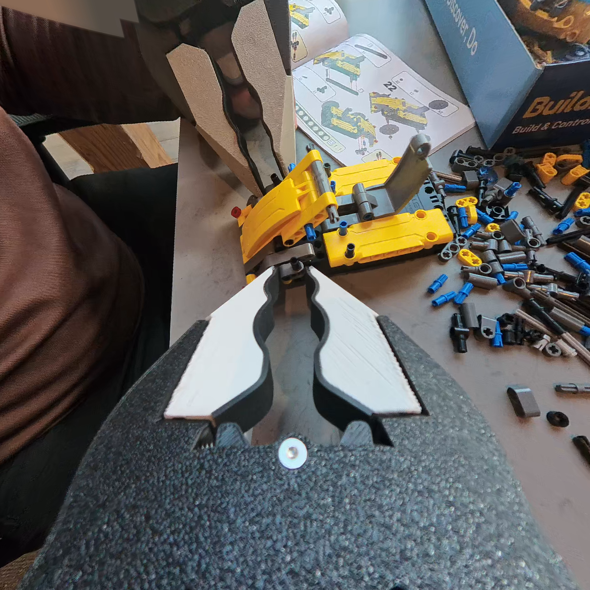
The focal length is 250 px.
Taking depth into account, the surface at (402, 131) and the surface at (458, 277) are 14.6 cm apart.
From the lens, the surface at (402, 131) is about 22.1 cm away.
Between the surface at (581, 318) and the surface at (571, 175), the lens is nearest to the surface at (581, 318).
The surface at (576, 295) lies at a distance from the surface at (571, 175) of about 9.9 cm.
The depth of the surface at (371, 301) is 16.8 cm.
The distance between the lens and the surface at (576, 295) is 14.4 cm.
